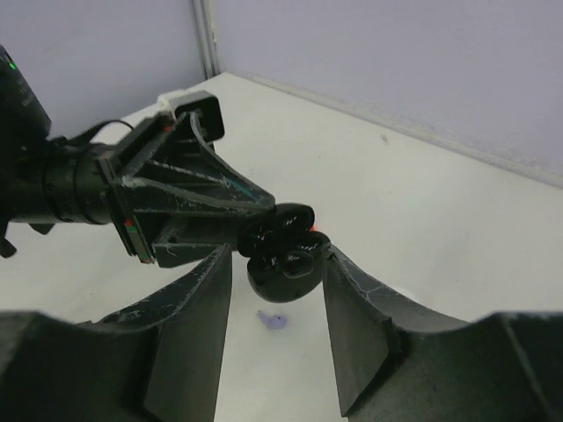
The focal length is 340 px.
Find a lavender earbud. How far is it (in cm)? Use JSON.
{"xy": [274, 319], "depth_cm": 34.4}
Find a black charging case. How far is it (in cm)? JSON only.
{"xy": [283, 265], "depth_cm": 17.4}
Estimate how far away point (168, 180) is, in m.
0.201
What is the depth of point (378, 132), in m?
0.608
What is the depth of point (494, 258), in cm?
40.1
